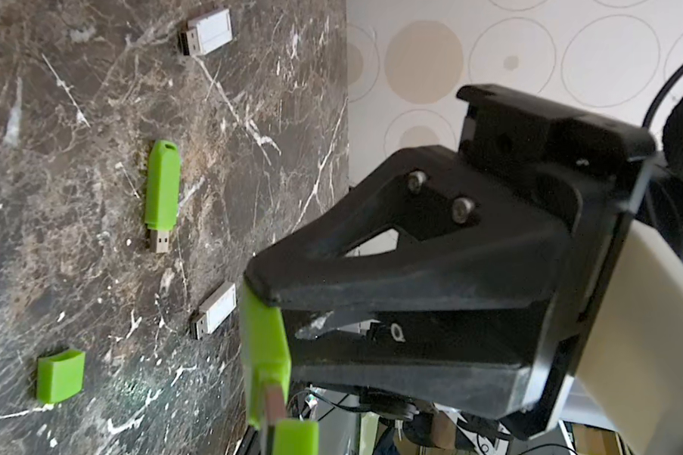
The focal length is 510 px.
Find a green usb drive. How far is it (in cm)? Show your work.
Position in the image: (160, 211)
Endpoints: (158, 252), (165, 141)
Size in the image = sqrt((165 - 158)**2 + (252 - 141)**2) = 111 px
True size ~ 5.5 cm
Distance from the camera = focal length * true size / size in the image = 510 * 5.5 / 111 = 25.3 cm
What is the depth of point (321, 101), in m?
0.561
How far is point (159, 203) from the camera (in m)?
0.262
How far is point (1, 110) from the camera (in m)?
0.178
